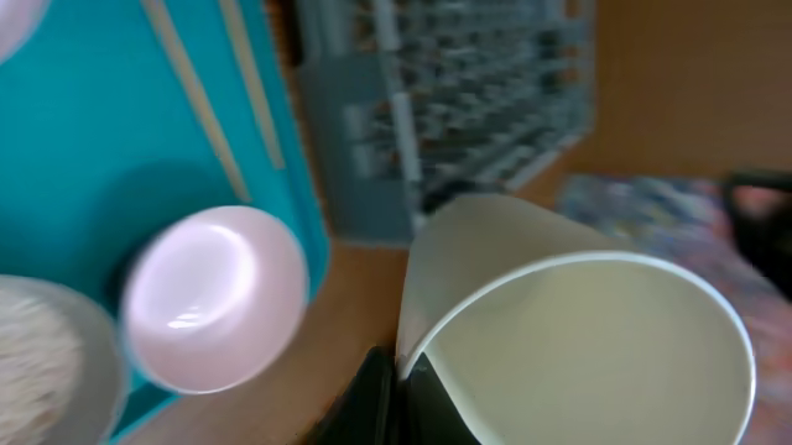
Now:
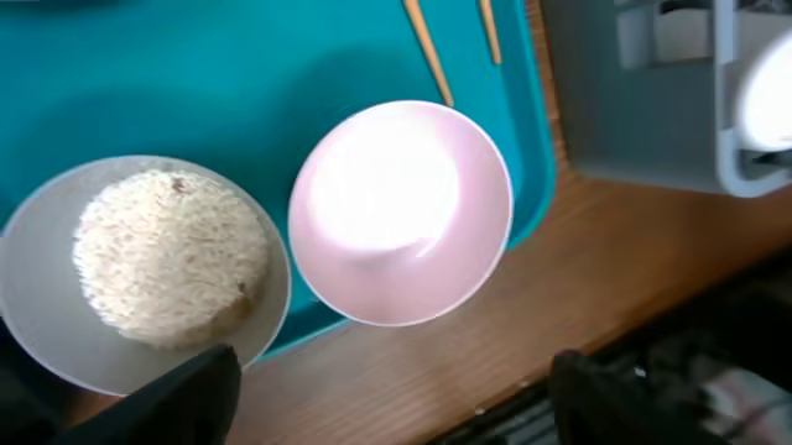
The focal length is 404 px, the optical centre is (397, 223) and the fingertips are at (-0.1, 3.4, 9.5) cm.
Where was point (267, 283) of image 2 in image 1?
[82, 385]
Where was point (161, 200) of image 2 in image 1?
out of view
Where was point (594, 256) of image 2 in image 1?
[358, 303]
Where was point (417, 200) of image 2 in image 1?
[227, 278]
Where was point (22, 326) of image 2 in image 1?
out of view
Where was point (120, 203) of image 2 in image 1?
out of view
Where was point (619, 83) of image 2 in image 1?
[362, 186]
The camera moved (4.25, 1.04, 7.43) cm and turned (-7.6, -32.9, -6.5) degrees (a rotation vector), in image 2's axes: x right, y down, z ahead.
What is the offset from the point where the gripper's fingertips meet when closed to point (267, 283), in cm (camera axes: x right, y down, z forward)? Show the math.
In image 1: (82, 385)
Lens distortion: small
Corrected for the turn = (82, 385) rotated by (7.6, 32.9, 6.5) degrees = (357, 282)
Shift in x = 357 − 267 = 90 px
Pixels from centre = 357 − 397 = -40 px
Depth = (focal length × move right − pixels from centre × move ahead) ÷ shift = (404 × 4.25 − (-40) × 7.43) ÷ 90 = (1717 − (-297.2)) ÷ 90 = 2014.2 ÷ 90 = 22.4 cm
Right of the camera = (x − centre x) × depth ÷ focal length = (267 − 397) × 22.4 ÷ 404 = -7.2 cm
Down from the camera = (y − centre y) × depth ÷ focal length = (283 − 223) × 22.4 ÷ 404 = 3.3 cm
From the fingertips = (right, down, depth) − fingertips = (-7.2, 3.3, 22.4) − (-0.1, 3.4, 9.5) = (-7.1, -0.1, 12.9) cm
Between the fingers? no
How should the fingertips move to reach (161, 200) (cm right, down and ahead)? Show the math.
In image 1: out of view, so can't triangulate
Estimated depth ≈ 21.2 cm
Right of the camera = (x − centre x) × depth ÷ focal length = (161 − 397) × 21.2 ÷ 404 = -12.4 cm
Down from the camera = (y − centre y) × depth ÷ focal length = (200 − 223) × 21.2 ÷ 404 = -1.2 cm
From the fingertips = (right, down, depth) − fingertips = (-12.4, -1.2, 21.2) − (-0.1, 3.4, 9.5) = (-12.3, -4.6, 11.7) cm
Between the fingers? no
